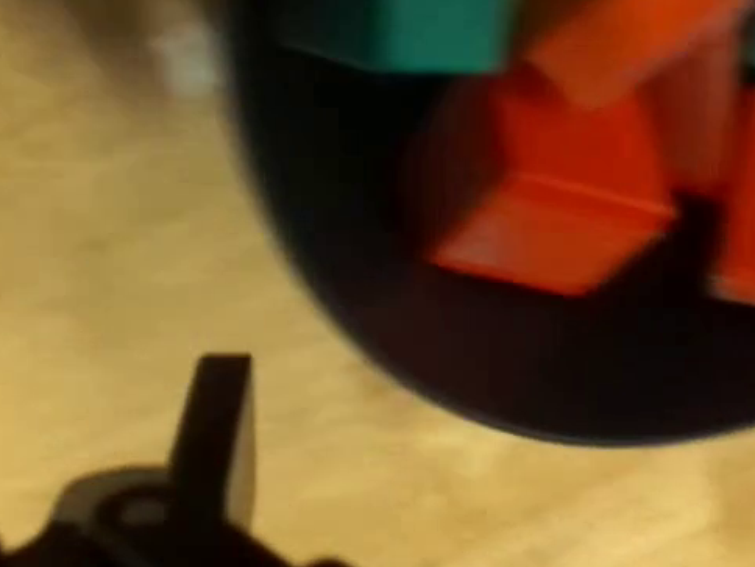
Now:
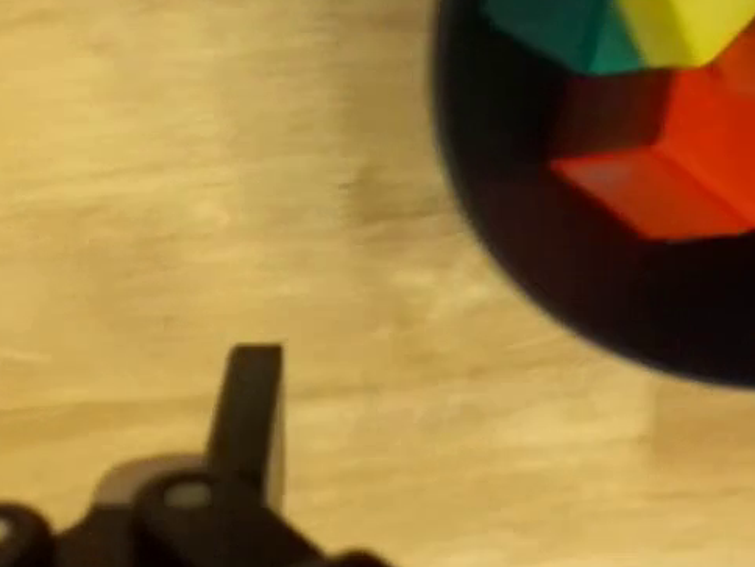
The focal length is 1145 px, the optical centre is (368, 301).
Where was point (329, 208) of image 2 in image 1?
[338, 394]
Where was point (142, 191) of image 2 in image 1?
[140, 438]
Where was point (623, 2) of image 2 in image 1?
moved
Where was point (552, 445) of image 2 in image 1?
[627, 561]
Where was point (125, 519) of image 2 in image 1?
on the gripper
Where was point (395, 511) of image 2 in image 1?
out of view
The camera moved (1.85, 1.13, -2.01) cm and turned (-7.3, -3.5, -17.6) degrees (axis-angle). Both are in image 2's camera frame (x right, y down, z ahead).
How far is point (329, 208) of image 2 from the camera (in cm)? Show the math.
Match in image 1: (338, 394)
Lens distortion: small
Without the rotation = (338, 394) rotated by (7.3, 3.5, 17.6) degrees = (403, 247)
Shift in x = 403 - 329 = 74 px
Pixels from centre = 403 - 368 = 35 px
Depth = (focal length * move right - pixels from centre * move ahead) / shift = (1145 * 1.85 - 35 * (-2.01)) / 74 = (2118.25 - (-70.35)) / 74 = 2188.6 / 74 = 29.6 cm
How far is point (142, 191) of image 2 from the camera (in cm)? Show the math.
Match in image 1: (140, 438)
Lens distortion: small
Without the rotation = (140, 438) rotated by (7.3, 3.5, 17.6) degrees = (203, 229)
Shift in x = 203 - 142 = 61 px
Pixels from centre = 203 - 368 = -165 px
Depth = (focal length * move right - pixels from centre * move ahead) / shift = (1145 * 1.85 - (-165) * (-2.01)) / 61 = (2118.25 - 331.65) / 61 = 1786.6 / 61 = 29.3 cm
